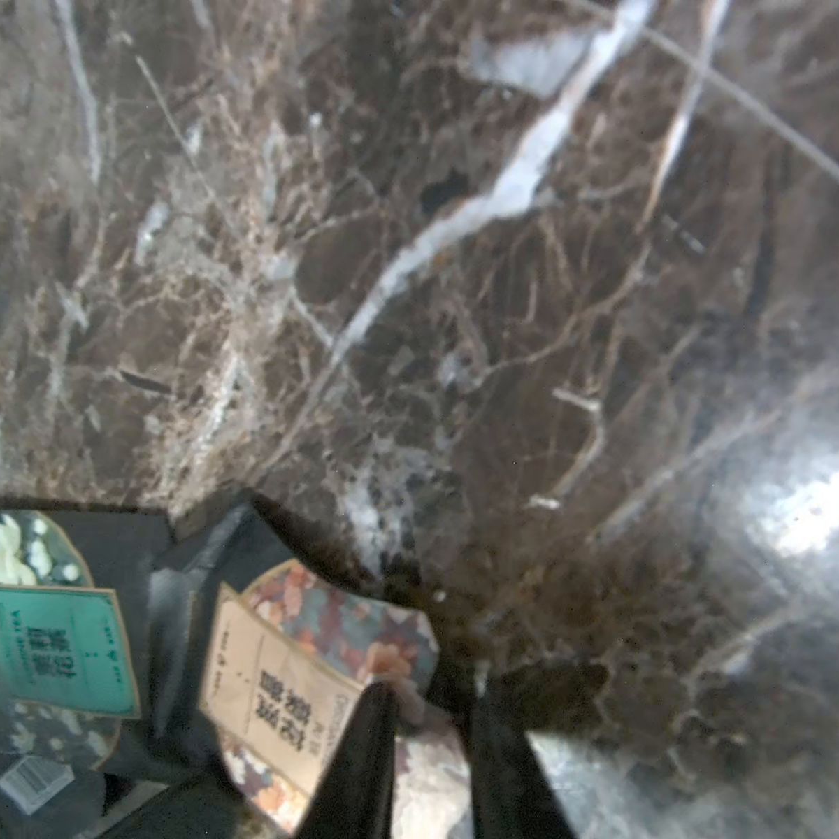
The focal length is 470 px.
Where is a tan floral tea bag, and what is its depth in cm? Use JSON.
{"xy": [285, 682], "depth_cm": 9.8}
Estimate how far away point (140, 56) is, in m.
0.096
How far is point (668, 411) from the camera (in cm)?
7.4
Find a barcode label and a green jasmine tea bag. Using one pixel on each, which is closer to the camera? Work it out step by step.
Barcode label: pixel (35, 785), depth ≈ 16.2 cm
Green jasmine tea bag: pixel (56, 649), depth ≈ 13.2 cm
Comparison: 13.2 < 16.2
Closer to the camera: green jasmine tea bag
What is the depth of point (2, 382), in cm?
13.2
